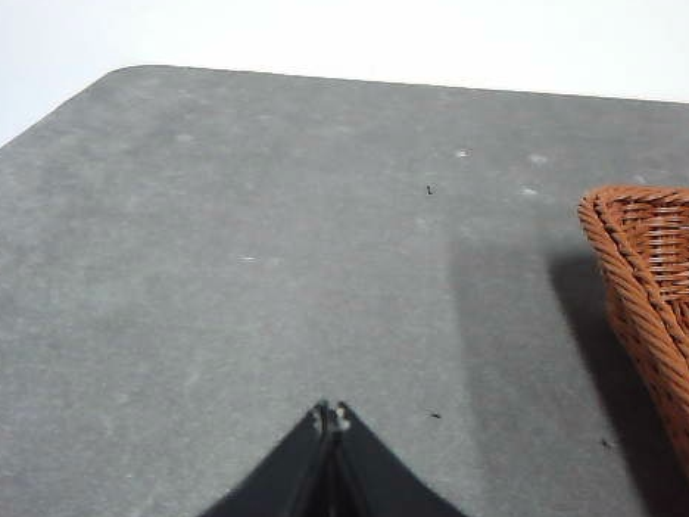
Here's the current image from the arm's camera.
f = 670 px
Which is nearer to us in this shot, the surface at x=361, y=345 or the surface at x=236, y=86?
The surface at x=361, y=345.

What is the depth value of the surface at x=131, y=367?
31.5cm.

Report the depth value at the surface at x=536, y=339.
35.3cm.

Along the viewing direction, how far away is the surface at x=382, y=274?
39.9cm.

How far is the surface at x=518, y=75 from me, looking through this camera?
71.5cm.

